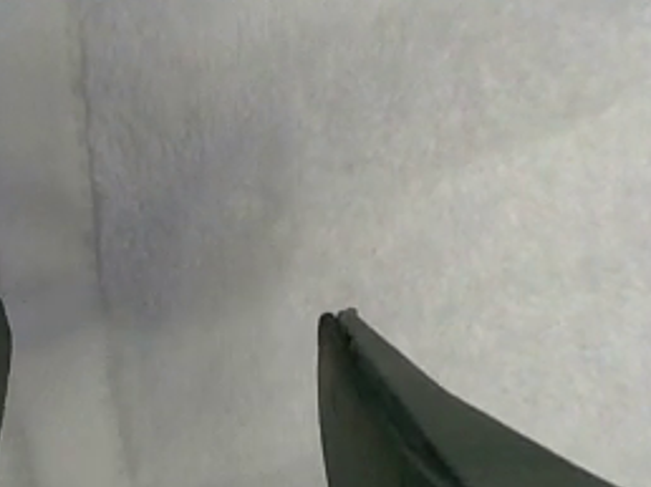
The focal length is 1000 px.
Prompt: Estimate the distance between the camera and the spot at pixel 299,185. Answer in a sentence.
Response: Its depth is about 179 mm.

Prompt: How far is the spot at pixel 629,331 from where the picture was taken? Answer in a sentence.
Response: It's about 214 mm away.

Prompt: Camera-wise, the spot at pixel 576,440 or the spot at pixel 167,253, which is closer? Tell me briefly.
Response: Closer: the spot at pixel 167,253

